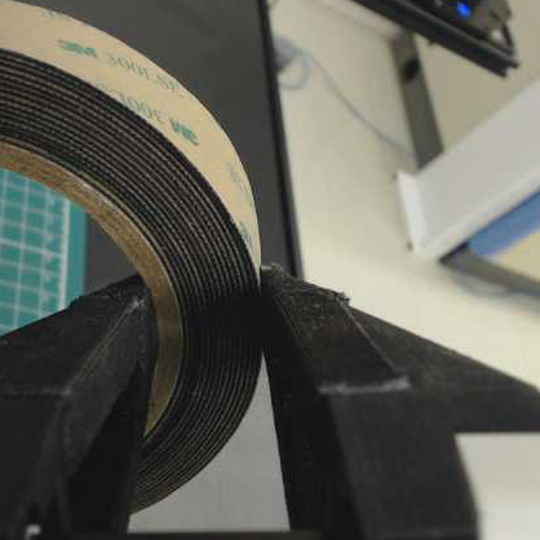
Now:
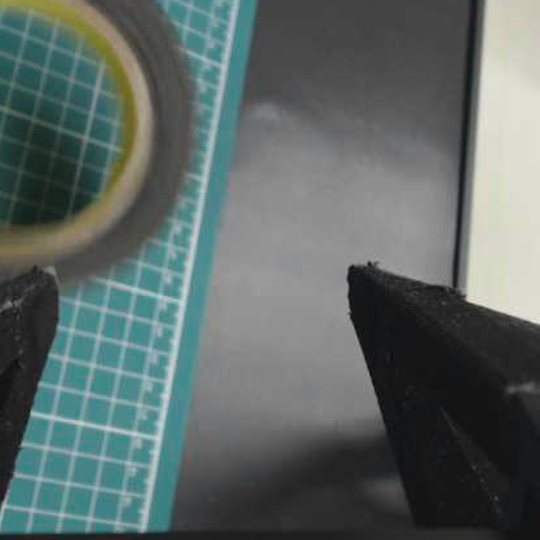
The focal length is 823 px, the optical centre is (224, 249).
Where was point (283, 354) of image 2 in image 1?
[159, 516]
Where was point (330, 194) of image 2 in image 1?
hidden
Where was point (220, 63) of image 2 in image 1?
[59, 252]
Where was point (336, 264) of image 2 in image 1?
hidden
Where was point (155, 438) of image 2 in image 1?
out of view
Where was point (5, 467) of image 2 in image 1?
on the gripper
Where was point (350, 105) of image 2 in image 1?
hidden
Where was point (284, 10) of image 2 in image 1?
hidden
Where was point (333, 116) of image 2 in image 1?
hidden
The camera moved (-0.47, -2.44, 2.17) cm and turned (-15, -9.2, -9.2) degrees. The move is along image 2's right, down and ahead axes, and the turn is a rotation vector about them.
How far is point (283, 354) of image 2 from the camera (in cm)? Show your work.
Same point in image 1: (159, 516)
Lens distortion: small
With the camera's turn undone = (159, 516) rotated by (15, 9.2, 9.2) degrees = (269, 289)
Shift in y = 289 − 354 = -65 px
Pixels from centre = 289 − 249 = 40 px
Depth = (focal length × move down − pixels from centre × move ahead) / shift = (823 × (-2.44) − 40 × 2.17) / (-65) = (-2008.12 − 86.8) / (-65) = -2094.92 / (-65) = 32.2 cm
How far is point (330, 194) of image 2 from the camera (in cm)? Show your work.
Same point in image 1: hidden, so can't triangulate
Depth by eye ≈ 35.3 cm
